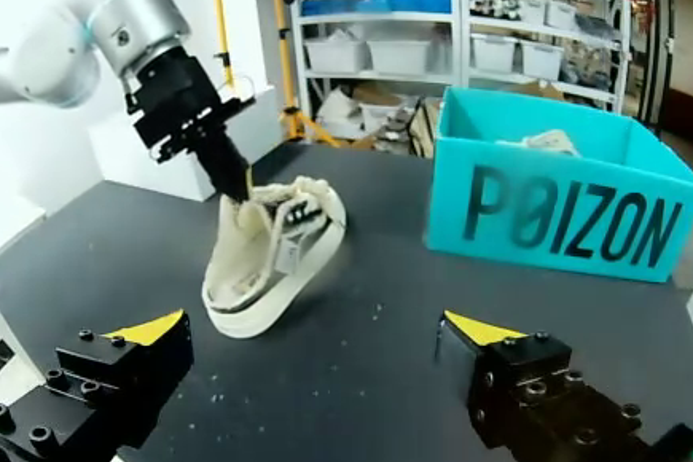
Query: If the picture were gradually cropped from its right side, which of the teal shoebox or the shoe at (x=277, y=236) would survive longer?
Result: the shoe
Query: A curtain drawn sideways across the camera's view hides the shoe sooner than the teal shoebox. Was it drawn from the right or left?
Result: left
